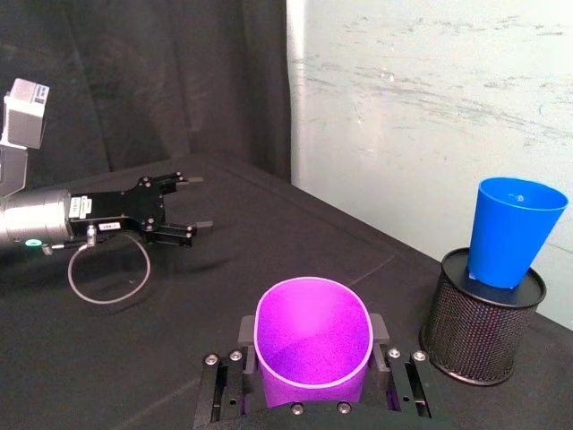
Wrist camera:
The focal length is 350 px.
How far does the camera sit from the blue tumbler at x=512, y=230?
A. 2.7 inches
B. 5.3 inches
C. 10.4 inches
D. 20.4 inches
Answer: C
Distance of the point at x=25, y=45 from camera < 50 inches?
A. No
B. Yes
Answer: B
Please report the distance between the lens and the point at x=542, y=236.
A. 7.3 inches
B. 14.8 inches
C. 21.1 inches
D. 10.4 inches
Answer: D
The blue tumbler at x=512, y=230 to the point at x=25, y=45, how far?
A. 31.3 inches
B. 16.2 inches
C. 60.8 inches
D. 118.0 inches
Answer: A
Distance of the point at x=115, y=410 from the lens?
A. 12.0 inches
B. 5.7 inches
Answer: A
